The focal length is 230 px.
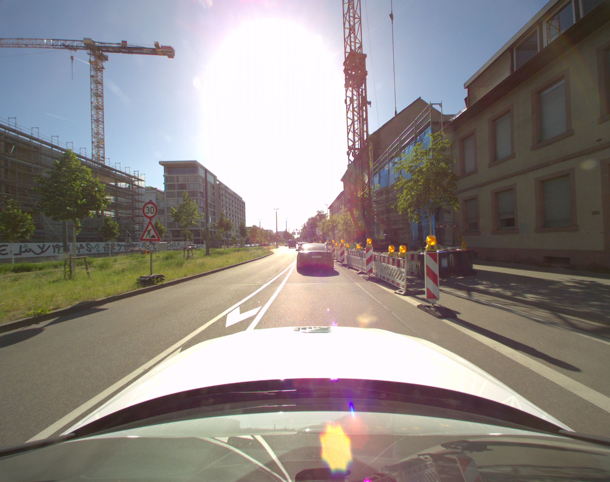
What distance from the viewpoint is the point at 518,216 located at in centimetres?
1067

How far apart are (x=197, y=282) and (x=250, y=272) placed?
3120mm

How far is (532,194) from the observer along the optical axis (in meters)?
10.0

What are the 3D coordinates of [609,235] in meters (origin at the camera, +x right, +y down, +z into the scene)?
(10.00, -0.15, 7.60)

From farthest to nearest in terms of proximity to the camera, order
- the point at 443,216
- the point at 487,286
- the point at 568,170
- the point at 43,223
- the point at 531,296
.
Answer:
1. the point at 43,223
2. the point at 443,216
3. the point at 568,170
4. the point at 487,286
5. the point at 531,296

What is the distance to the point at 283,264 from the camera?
1546 centimetres

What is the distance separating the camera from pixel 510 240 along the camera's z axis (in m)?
11.1

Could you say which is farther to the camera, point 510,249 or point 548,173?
point 510,249

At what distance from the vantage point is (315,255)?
37.1 ft

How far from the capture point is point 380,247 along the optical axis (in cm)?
1507

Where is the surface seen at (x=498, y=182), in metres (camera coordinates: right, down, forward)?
(9.68, -2.89, 11.71)

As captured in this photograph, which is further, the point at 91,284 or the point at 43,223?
the point at 43,223

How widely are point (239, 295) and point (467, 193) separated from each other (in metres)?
14.4

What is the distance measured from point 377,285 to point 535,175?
28.5 ft

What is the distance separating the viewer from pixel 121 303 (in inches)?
228

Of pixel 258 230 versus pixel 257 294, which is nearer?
pixel 257 294

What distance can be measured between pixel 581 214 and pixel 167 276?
15.5 metres

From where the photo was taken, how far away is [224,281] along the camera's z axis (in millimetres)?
8884

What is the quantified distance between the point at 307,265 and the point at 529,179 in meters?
10.6

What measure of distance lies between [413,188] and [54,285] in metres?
15.4

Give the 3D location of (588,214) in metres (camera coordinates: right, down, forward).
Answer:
(9.94, -0.87, 8.11)

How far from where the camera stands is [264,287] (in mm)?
7746

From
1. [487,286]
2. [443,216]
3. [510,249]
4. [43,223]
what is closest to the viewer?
[487,286]
